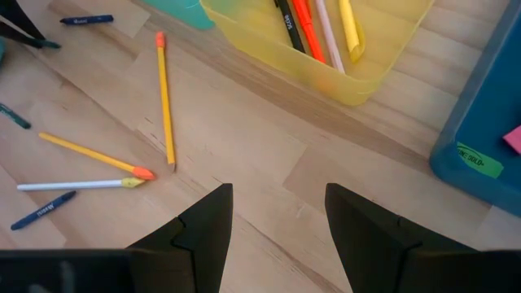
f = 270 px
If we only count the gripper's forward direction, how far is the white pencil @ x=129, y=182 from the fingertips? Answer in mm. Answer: 156 millimeters or so.
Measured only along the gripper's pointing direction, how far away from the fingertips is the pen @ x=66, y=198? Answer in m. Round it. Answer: About 0.16 meters.
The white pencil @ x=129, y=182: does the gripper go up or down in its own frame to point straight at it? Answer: Move the gripper down.
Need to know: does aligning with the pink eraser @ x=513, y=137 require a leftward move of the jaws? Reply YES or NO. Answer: NO
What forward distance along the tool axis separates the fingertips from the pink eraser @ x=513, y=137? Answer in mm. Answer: 107 millimeters.
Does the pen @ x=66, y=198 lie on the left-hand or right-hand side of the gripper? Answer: Hmm, left.
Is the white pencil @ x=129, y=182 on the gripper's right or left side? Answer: Left, no doubt.
